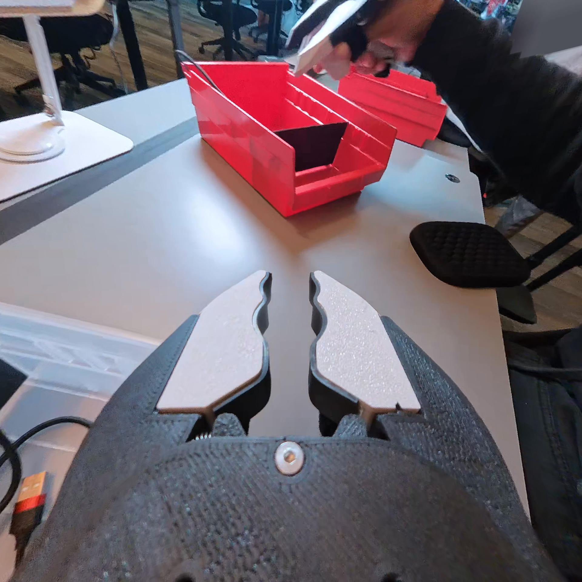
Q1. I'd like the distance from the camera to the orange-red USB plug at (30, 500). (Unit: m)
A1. 0.151 metres

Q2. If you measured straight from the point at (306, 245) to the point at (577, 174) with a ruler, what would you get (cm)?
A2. 35.1 centimetres

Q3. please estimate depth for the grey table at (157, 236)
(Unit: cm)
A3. 30.3 centimetres

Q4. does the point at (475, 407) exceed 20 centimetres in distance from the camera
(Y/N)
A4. Y

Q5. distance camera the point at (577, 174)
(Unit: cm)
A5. 30.8 centimetres

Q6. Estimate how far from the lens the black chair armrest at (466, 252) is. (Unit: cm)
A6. 36.7 centimetres

